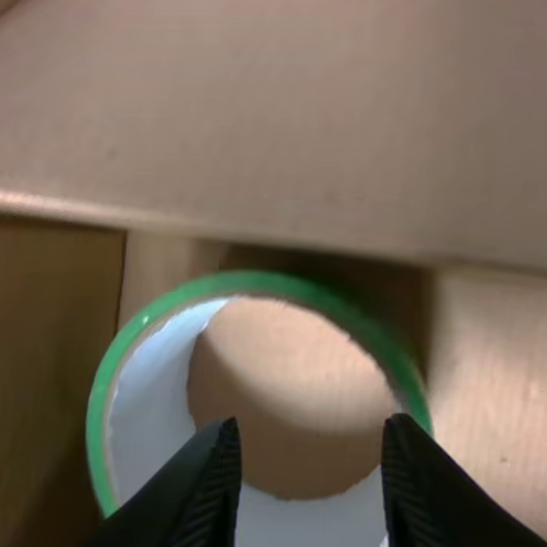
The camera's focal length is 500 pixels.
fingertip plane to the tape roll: 4 centimeters
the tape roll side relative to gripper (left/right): left
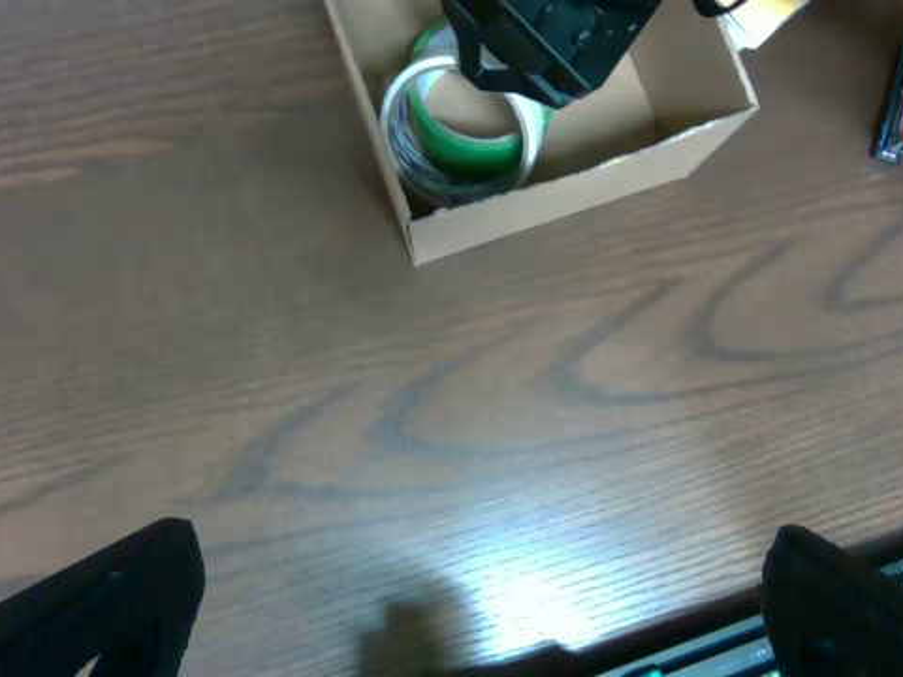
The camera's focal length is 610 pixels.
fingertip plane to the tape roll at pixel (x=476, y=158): 31 centimeters
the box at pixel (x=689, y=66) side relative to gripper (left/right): right
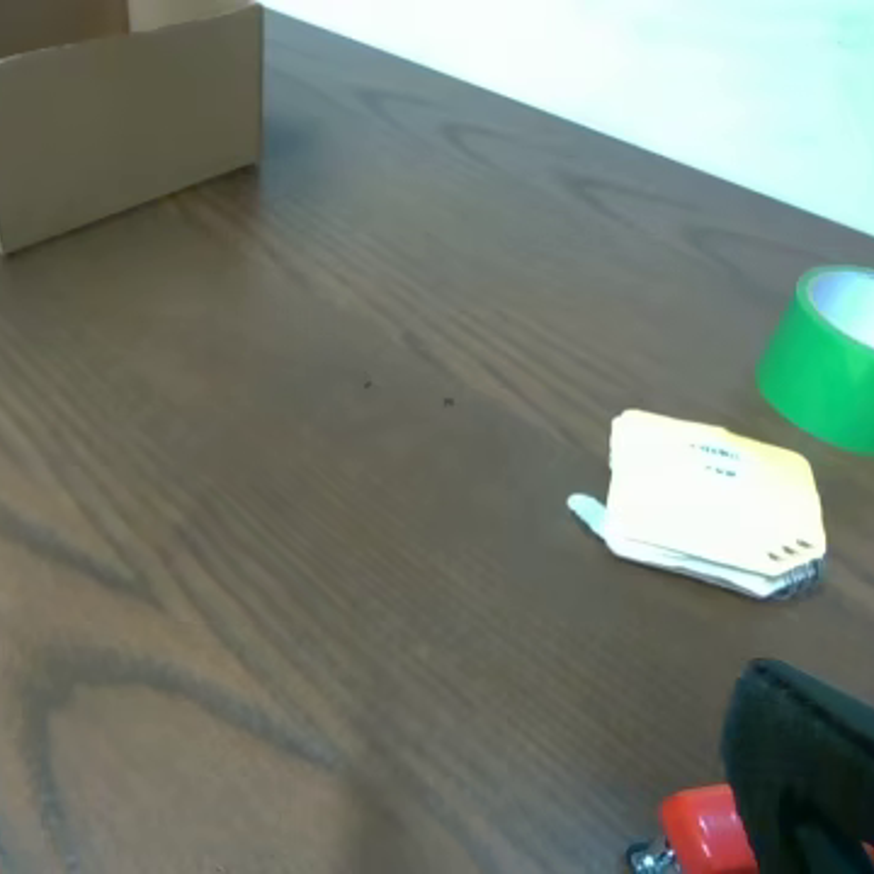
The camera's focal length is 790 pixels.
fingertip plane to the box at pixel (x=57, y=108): 36 centimeters
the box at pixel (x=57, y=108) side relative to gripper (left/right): left
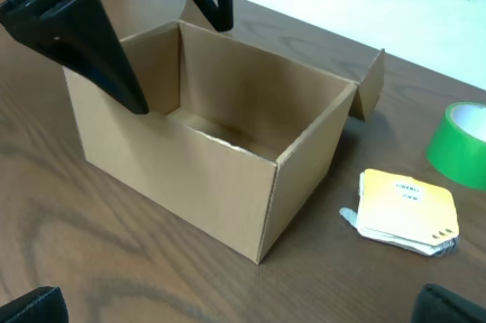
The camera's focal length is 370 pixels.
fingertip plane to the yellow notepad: 19 centimeters
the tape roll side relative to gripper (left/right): right
